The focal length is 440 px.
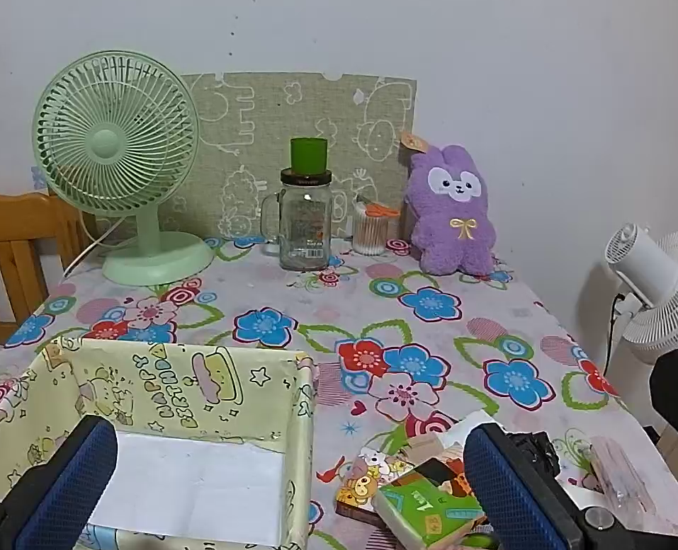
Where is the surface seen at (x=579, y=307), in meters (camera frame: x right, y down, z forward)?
(0.565, 0.068, 0.909)

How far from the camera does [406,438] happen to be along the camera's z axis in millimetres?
353

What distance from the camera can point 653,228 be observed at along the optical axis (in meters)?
0.845

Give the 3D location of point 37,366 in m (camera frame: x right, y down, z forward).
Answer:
(-0.212, 0.063, 0.249)

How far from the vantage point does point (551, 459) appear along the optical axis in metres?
0.302

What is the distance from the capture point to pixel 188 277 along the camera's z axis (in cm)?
60.7

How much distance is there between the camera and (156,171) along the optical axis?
19.11 inches

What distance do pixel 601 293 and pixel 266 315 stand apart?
31.90 inches

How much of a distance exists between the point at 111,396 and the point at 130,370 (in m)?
0.035

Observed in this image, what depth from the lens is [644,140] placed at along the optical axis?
2.470ft

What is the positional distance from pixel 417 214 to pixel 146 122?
42.5cm

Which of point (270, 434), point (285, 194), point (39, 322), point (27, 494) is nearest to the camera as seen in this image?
point (27, 494)

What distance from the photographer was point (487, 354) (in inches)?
18.56

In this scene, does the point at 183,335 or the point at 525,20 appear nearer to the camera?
the point at 183,335

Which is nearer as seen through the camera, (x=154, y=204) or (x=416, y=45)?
(x=154, y=204)

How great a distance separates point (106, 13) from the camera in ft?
1.831

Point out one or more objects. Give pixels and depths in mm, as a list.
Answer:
- green lid (309, 156): 586 mm
- yellow patterned box (178, 426): 303 mm
- green fan (117, 156): 454 mm
- cotton-swab jar (373, 226): 691 mm

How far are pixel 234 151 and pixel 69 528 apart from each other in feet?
2.266
